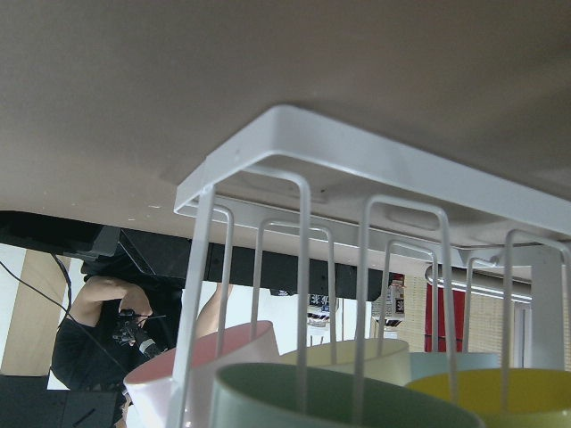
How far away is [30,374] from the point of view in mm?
907

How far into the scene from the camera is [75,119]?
0.15m

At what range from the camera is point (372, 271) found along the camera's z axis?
60.4cm

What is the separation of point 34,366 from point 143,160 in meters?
0.95

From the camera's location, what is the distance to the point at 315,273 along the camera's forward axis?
1.851 feet

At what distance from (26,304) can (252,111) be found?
1.00m

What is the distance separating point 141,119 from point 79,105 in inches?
0.75

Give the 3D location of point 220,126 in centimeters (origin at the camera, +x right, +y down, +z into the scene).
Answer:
(-2.1, -3.0, 13.7)

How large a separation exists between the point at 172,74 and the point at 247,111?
0.03 meters

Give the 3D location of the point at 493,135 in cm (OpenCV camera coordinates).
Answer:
(6.0, -2.3, 12.0)

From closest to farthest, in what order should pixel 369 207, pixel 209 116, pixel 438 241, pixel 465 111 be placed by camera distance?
pixel 465 111 < pixel 209 116 < pixel 369 207 < pixel 438 241

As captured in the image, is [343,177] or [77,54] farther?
[343,177]

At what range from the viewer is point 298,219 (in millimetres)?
259

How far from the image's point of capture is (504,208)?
0.15 metres

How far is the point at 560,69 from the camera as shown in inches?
3.33

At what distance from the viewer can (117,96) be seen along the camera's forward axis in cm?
12.3

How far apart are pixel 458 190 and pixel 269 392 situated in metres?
0.10

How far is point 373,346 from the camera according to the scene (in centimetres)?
23.6

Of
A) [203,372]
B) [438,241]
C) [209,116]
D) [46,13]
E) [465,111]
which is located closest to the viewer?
[46,13]

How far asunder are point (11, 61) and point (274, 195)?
13.4 centimetres

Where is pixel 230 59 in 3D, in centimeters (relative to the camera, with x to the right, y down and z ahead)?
(-1.3, -3.6, 9.6)

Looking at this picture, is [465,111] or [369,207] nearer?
[465,111]

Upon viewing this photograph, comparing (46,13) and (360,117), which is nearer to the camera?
(46,13)
